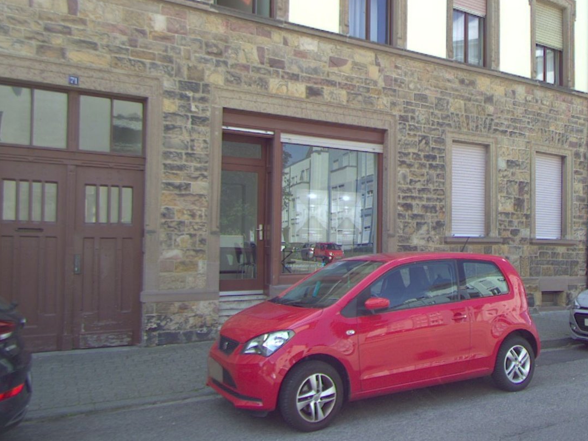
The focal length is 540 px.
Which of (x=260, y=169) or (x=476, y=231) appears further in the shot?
(x=476, y=231)

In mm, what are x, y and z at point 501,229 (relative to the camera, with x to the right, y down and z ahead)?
(4273, 161, 10646)

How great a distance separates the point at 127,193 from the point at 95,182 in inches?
75.1

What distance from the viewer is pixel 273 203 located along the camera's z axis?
8856mm

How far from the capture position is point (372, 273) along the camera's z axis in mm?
5011

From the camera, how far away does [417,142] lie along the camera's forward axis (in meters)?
9.83

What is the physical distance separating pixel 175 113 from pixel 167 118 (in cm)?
16

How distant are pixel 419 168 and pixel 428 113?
106 centimetres

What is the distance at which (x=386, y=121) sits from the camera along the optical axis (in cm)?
959

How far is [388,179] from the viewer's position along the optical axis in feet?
31.5

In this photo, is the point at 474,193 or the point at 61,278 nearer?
the point at 61,278

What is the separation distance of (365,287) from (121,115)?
6467 mm

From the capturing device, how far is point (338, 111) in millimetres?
9243

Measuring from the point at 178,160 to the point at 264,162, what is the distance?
61.4 inches

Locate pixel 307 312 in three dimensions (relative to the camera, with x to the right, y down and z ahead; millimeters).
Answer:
(129, 768, 4676)

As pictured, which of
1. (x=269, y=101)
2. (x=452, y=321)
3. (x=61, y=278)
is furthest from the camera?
(x=269, y=101)

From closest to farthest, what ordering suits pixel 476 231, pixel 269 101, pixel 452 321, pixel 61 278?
pixel 452 321 < pixel 61 278 < pixel 269 101 < pixel 476 231

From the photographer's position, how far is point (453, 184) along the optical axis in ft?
34.0

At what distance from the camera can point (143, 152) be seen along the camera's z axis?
7.96 metres

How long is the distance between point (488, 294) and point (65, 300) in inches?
220

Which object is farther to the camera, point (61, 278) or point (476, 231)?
point (476, 231)

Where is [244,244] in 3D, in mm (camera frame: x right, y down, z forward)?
(-974, 481, 11221)

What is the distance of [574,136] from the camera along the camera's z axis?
1161 cm
